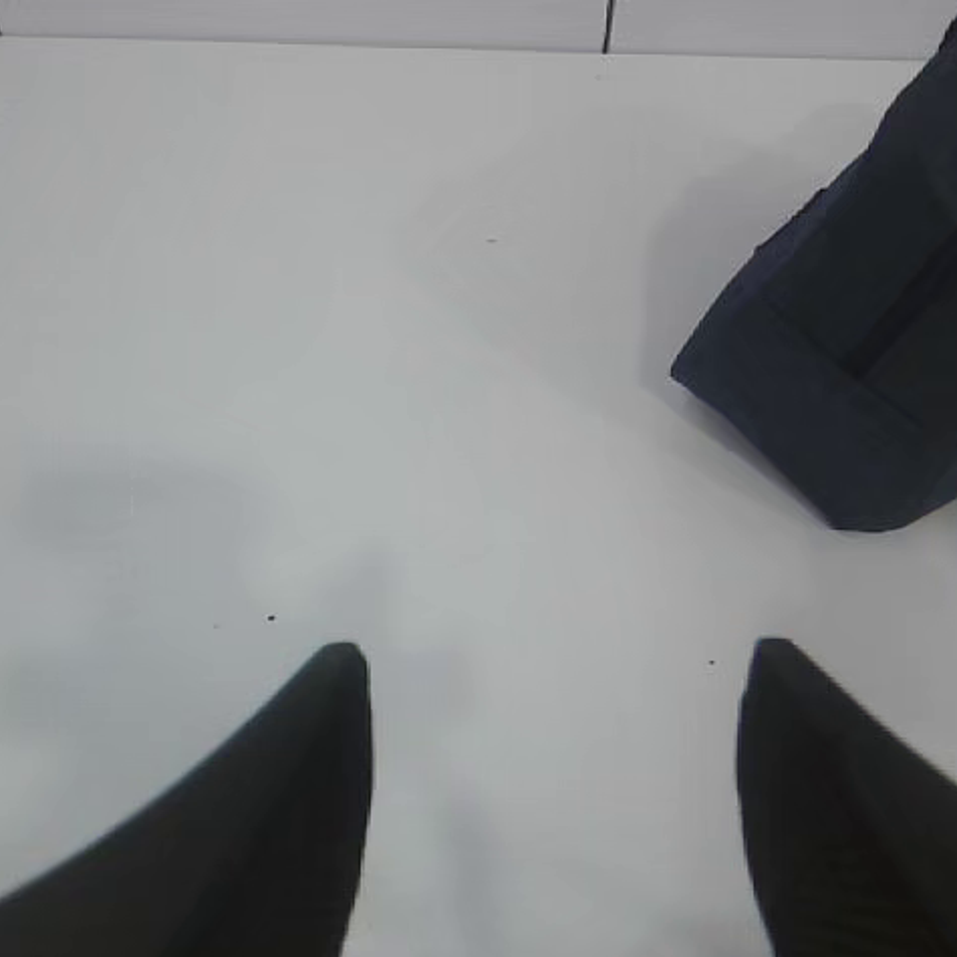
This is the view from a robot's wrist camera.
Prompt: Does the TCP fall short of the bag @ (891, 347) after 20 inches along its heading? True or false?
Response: False.

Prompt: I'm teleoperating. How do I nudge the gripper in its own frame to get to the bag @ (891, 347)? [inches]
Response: 5.0 inches right, 0.9 inches down and 10.1 inches forward.

